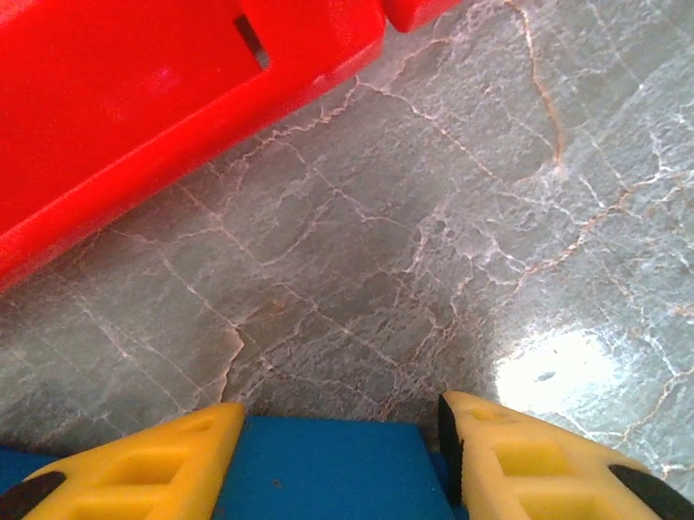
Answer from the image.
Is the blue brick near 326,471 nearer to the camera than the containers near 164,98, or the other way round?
the containers
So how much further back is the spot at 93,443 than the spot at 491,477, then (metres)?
approximately 0.038 meters
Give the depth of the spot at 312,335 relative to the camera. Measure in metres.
approximately 0.093 meters
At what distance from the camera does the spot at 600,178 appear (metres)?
approximately 0.086 meters
